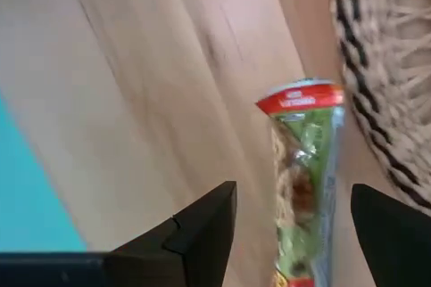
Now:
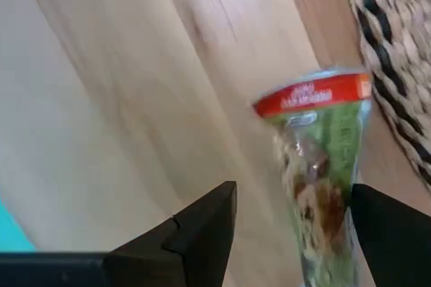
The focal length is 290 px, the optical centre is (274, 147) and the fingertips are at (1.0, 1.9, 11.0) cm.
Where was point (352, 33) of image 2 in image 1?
[335, 61]
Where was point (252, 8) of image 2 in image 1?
[257, 36]
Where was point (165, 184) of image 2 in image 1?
[177, 174]
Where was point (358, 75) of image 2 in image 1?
[333, 85]
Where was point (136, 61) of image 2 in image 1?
[161, 72]
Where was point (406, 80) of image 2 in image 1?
[379, 100]
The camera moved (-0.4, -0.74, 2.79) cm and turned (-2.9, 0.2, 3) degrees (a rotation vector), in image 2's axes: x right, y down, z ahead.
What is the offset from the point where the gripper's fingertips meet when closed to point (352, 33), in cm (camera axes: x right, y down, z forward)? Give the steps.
Match in image 1: (335, 61)
Lens distortion: small
Corrected for the turn = (335, 61) rotated by (2.9, -0.2, -3) degrees = (330, 42)
Shift in x = 330 − 352 = -22 px
Pixels from centre = 330 − 274 = 56 px
Depth = (focal length × move right − pixels from centre × move ahead) / shift = (290 × (-0.4) − 56 × 2.79) / (-22) = (-116 − 156.24) / (-22) = -272.24 / (-22) = 12.4 cm
Right of the camera = (x − centre x) × depth / focal length = (352 − 274) × 12.4 / 290 = 3.3 cm
Down from the camera = (y − centre y) × depth / focal length = (33 − 147) × 12.4 / 290 = -4.9 cm
From the fingertips = (right, down, depth) − fingertips = (3.3, -4.9, 12.4) − (1.0, 1.9, 11.0) = (2.3, -6.8, 1.4) cm
Between the fingers? no
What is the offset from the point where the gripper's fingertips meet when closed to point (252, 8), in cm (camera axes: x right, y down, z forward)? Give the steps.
Match in image 1: (257, 36)
Lens distortion: small
Corrected for the turn = (257, 36) rotated by (2.9, -0.2, -3) degrees = (249, 20)
Shift in y = 20 − 8 = 12 px
Pixels from centre = 20 − 147 = -127 px
Depth = (focal length × move down − pixels from centre × move ahead) / shift = (290 × (-0.74) − (-127) × 2.79) / 12 = (-214.6 − (-354.33)) / 12 = 139.73 / 12 = 11.6 cm
Right of the camera = (x − centre x) × depth / focal length = (252 − 274) × 11.6 / 290 = -0.9 cm
Down from the camera = (y − centre y) × depth / focal length = (8 − 147) × 11.6 / 290 = -5.6 cm
From the fingertips = (right, down, depth) − fingertips = (-0.9, -5.6, 11.6) − (1.0, 1.9, 11.0) = (-1.9, -7.5, 0.6) cm
Between the fingers? no
